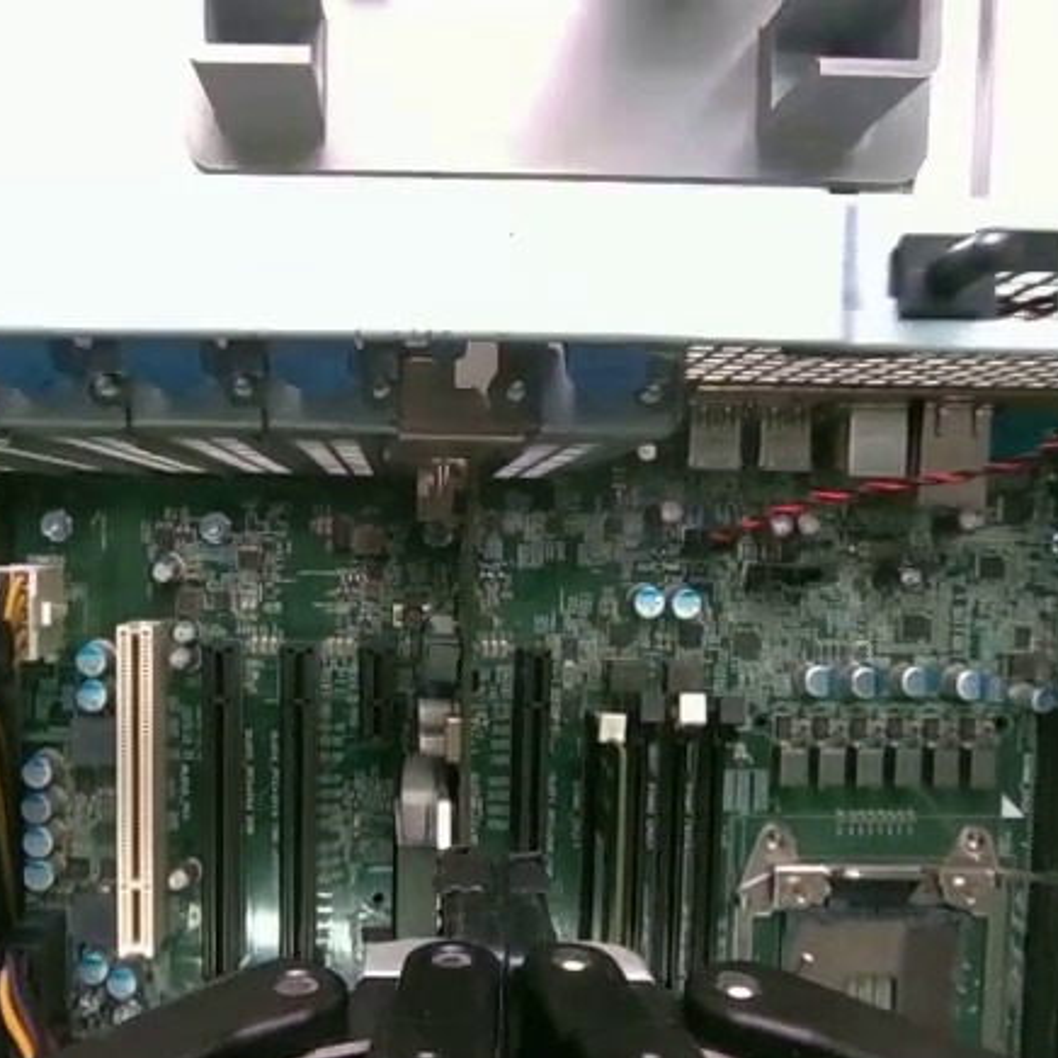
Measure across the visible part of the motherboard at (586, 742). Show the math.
Physical size ≈ 27.3 cm
Endpoints: (26, 733), (1040, 750)
Size in the image = √((1040 − 26)² + (750 − 733)²) = 1014 px
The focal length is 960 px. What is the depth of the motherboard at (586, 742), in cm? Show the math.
Depth = focal length × physical size / size in the image = 960 × 27.3 / 1014 = 25.8 cm
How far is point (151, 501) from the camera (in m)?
0.250
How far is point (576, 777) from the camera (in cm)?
25.5
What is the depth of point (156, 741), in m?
0.241
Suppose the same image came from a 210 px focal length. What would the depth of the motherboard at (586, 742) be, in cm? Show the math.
Depth = focal length × physical size / size in the image = 210 × 27.3 / 1014 = 5.7 cm
